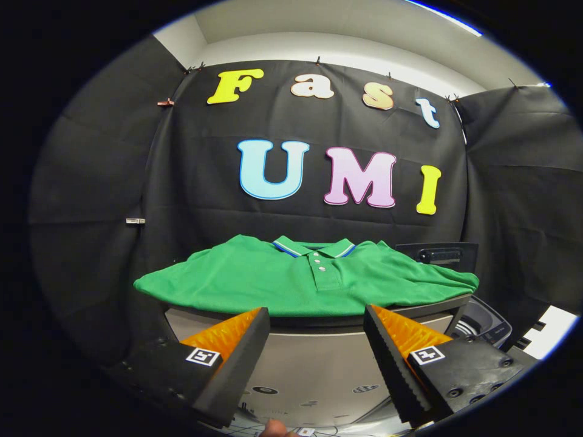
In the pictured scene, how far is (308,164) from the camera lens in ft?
2.930

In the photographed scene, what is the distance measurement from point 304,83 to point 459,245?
1.132m

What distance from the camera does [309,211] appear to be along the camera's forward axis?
914 mm

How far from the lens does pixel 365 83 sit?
857 millimetres

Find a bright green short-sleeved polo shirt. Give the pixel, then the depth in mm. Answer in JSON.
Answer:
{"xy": [302, 278], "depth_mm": 239}

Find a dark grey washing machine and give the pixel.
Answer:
(481, 321)

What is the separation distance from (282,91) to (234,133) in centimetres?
36.3

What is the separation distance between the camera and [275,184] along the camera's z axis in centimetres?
88.0

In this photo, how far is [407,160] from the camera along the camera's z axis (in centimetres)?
90.0

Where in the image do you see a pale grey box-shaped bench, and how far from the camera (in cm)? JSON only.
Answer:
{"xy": [314, 359], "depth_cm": 16.8}

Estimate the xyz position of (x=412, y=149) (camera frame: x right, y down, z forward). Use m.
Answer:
(0.659, -0.462, 0.900)

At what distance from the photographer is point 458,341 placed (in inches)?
1.96

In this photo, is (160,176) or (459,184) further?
(459,184)

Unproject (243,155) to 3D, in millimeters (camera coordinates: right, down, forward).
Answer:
(-223, -328, 846)

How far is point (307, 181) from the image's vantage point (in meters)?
0.900

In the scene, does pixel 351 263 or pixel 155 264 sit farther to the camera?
pixel 155 264

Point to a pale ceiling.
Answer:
(319, 24)

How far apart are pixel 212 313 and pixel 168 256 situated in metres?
0.888

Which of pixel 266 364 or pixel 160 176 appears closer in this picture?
pixel 266 364

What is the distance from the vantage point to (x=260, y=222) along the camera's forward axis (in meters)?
0.893

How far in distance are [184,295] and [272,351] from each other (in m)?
0.116
